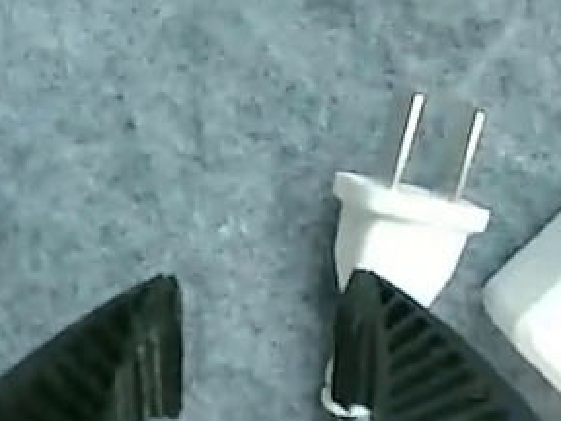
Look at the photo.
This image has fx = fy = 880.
<question>Please give distance of the white two-prong plug near column 408, row 219 from point column 300, row 287. [mm] Format: JSON</question>
<answer>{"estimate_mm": 28}</answer>
<question>Give me the depth of point column 300, row 287. [mm] Format: JSON</question>
<answer>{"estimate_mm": 165}</answer>
<question>I'd like the distance from the camera to the white two-prong plug near column 408, row 219. [mm] Format: JSON</question>
<answer>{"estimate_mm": 147}</answer>
<question>camera to point column 166, row 388 distance pls
[mm] Format: JSON</question>
<answer>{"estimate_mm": 124}</answer>
<question>What distance is there between point column 493, row 131 and point column 371, row 232? [mm] Format: JSON</question>
<answer>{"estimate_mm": 32}</answer>
<question>I want to know how far point column 464, row 305 is from the camera. [mm] Format: JSON</question>
<answer>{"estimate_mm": 165}</answer>
<question>what's the real distance point column 166, row 388 to point column 283, row 6
[mm] Format: JSON</question>
<answer>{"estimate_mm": 73}</answer>
<question>What depth would a depth sensor at the camera report for point column 283, row 6? [mm] Format: JSON</question>
<answer>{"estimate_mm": 160}</answer>
